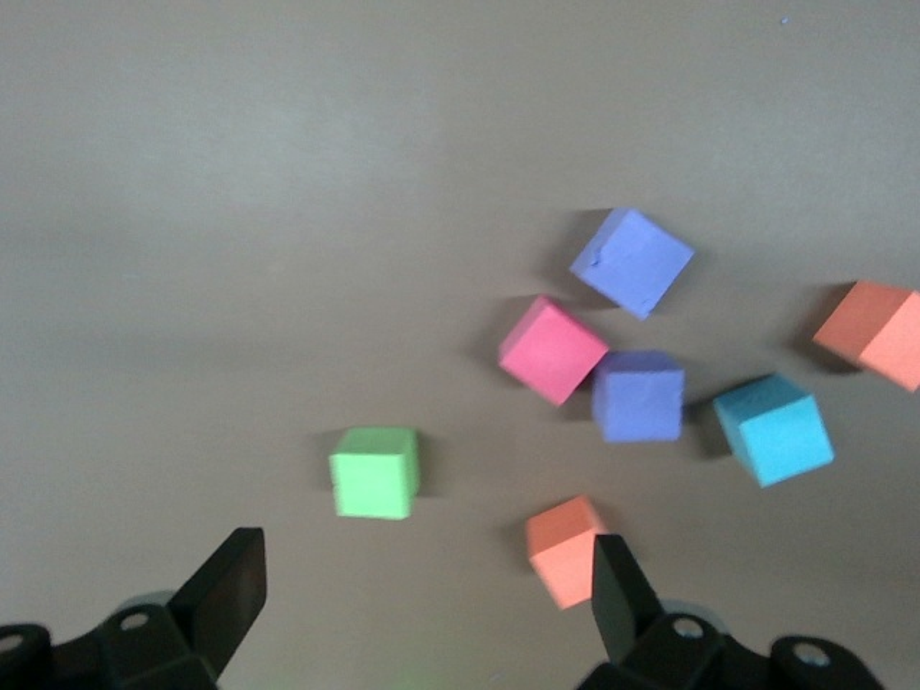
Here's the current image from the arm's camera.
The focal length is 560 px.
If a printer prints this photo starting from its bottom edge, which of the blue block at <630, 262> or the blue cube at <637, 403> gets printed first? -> the blue cube
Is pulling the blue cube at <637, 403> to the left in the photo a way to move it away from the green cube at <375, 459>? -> no
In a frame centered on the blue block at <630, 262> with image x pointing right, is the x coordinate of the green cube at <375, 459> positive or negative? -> negative
